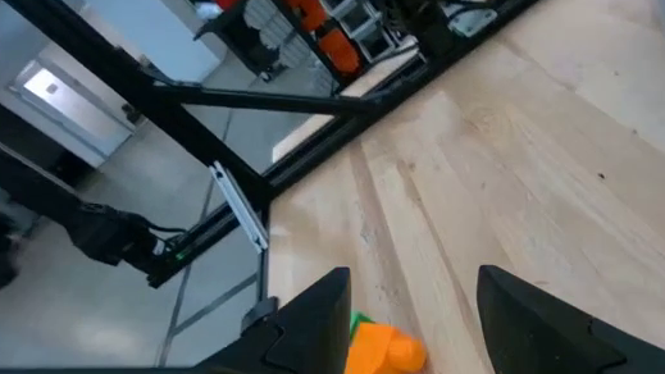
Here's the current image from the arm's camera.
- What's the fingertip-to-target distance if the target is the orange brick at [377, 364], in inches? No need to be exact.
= 9
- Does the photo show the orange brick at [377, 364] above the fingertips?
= no
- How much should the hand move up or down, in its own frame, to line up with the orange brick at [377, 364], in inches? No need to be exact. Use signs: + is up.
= -7
